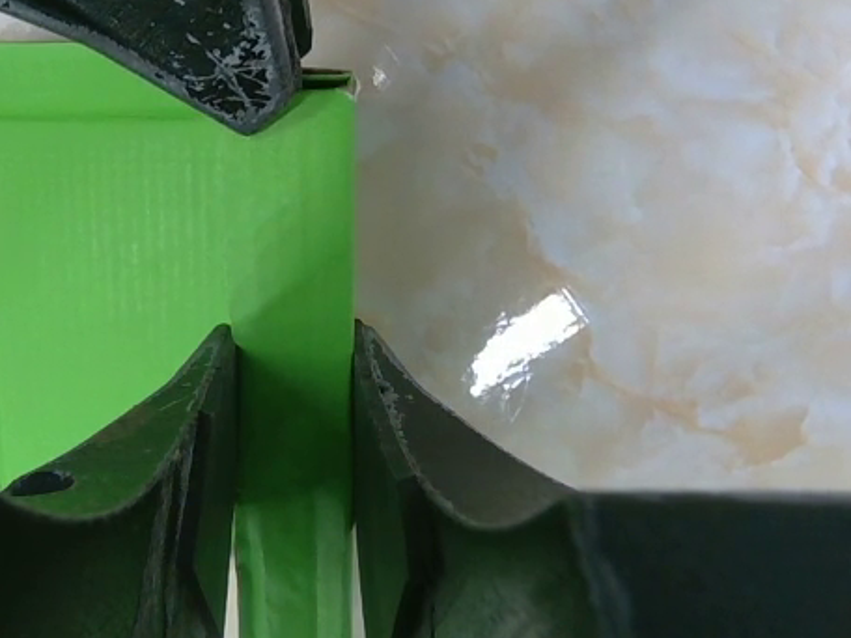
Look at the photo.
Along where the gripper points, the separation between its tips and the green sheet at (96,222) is 2.2 in.
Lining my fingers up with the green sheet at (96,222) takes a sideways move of 2.3 in left.
